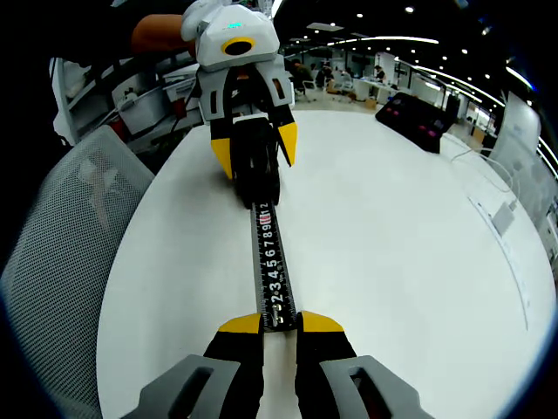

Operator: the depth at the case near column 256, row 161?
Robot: 6.9 inches.
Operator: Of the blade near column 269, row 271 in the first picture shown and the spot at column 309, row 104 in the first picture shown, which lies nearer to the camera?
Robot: The blade near column 269, row 271 in the first picture shown.
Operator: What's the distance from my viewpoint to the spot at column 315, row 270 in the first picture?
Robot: 5.9 inches.
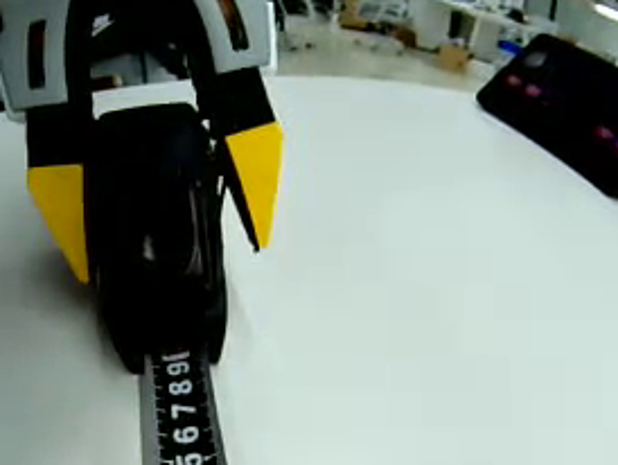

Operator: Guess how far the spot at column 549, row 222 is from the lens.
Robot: 12.0 inches.
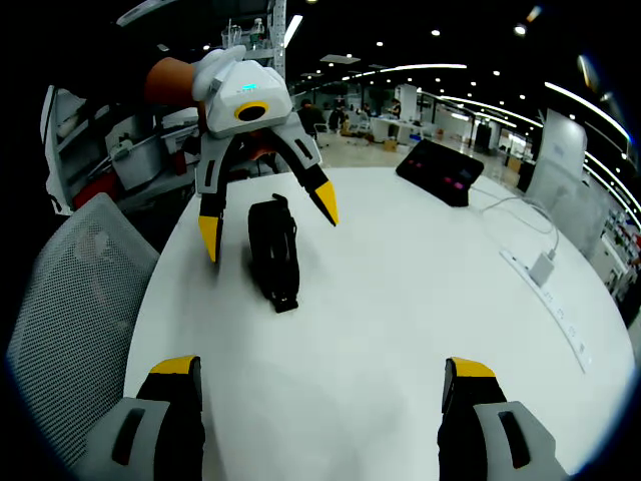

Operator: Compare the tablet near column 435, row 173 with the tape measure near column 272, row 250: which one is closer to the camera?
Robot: The tape measure.
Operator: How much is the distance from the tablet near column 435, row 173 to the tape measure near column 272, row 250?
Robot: 18.1 inches.
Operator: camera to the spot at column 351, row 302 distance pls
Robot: 8.5 inches.
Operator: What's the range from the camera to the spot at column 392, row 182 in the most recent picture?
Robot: 19.0 inches.
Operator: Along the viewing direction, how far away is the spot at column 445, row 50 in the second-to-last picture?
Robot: 155.8 inches.
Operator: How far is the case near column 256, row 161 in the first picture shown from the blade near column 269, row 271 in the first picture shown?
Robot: 4.2 inches.
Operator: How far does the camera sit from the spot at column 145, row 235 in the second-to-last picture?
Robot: 6.1 inches.
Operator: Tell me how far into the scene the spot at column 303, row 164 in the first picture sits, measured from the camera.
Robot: 10.0 inches.
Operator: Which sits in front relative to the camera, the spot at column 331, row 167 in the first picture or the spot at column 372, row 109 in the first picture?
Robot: The spot at column 331, row 167 in the first picture.
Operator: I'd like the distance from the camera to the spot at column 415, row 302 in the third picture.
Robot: 8.4 inches.
